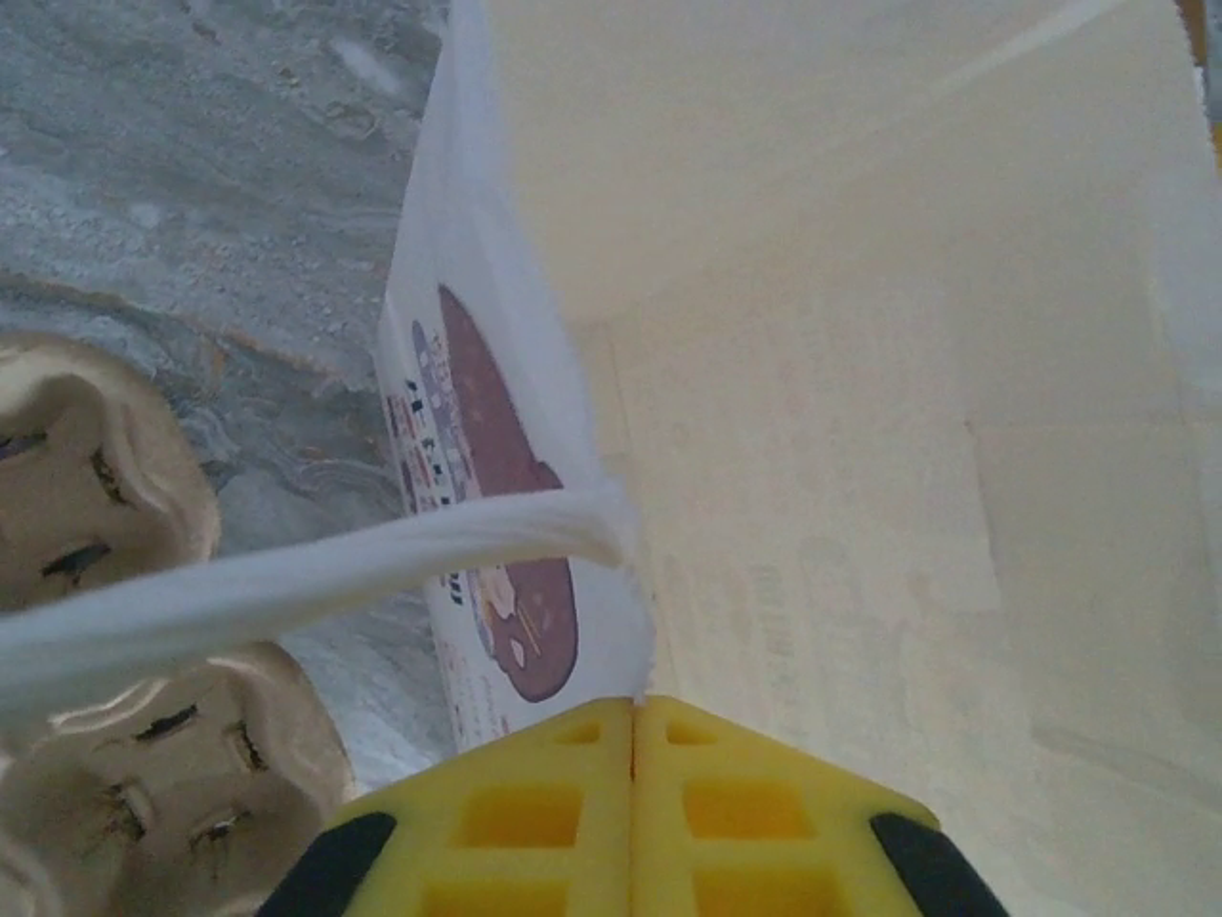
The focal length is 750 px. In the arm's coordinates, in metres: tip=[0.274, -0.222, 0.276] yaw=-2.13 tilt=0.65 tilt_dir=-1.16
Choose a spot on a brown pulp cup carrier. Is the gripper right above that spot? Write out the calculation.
Brown pulp cup carrier: at (172, 797)
Where the gripper would land: (398, 580)
Gap right in the picture ≈ -0.083 m
Gap up in the picture ≈ -0.075 m
Picture right, in the arm's axes = (cos(yaw), sin(yaw)) = (cos(-2.13), sin(-2.13)) = (-0.531, -0.848)
Picture up, in the arm's axes = (-sin(yaw), cos(yaw)) = (0.848, -0.531)
Move = gap right × picture right + gap up × picture up = -0.083 × (-0.531, -0.848) + (-0.075) × (0.848, -0.531) = (-0.020, 0.110) m
Goal = tip + move = (0.274, -0.222) + (-0.020, 0.110) = (0.254, -0.112) m
Distance to move = √((-0.020)² + 0.110²) = 0.112 m
Lined up (within 0.02 m)? 0.112 ≥ 0.02, so no
